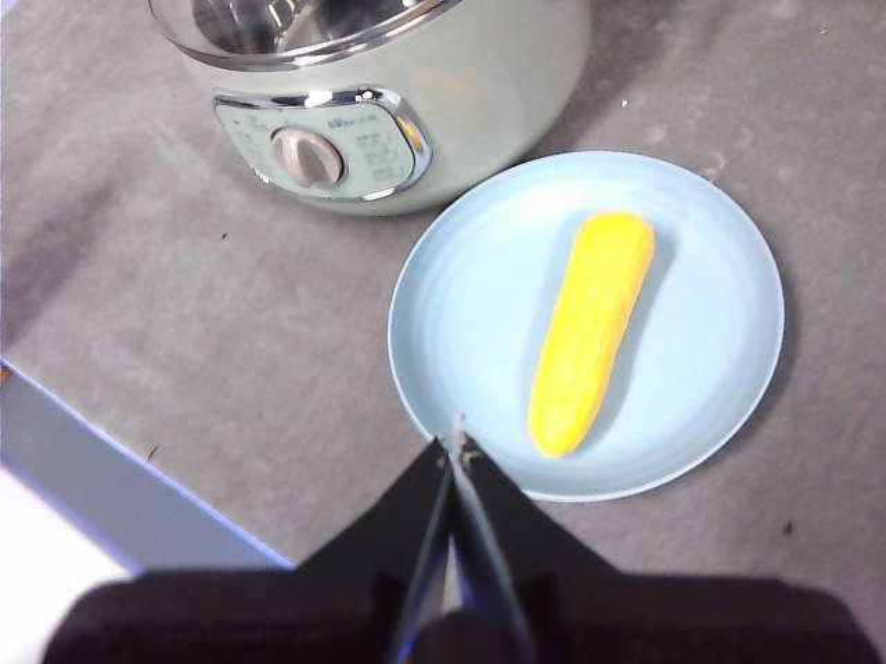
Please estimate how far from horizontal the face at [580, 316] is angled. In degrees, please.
Approx. 4 degrees

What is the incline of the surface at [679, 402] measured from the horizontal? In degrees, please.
Approx. 3 degrees

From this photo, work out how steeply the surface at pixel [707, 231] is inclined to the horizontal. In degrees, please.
Approx. 33 degrees

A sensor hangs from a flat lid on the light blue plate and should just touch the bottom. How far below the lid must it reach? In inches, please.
Approx. 0.8 in

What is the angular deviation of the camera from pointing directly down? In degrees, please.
Approx. 31 degrees

